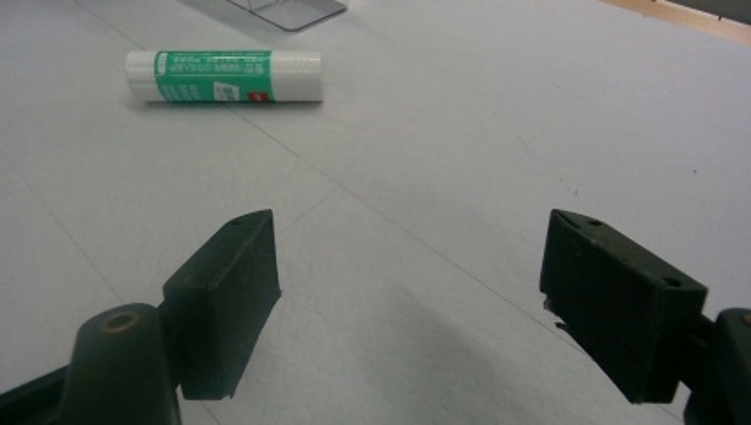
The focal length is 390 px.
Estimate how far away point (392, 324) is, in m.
0.13
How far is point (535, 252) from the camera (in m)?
0.16
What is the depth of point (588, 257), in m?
0.08
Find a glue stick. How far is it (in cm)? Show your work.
Location: (224, 75)
Opposite edges: (126, 77), (321, 75)
Span in pixels = √((321 − 126)² + (77 − 75)²) = 195 px
Real span ≈ 9.6 cm
Depth = focal length × real span / span in pixels = 390 × 9.6 / 195 = 19.2 cm
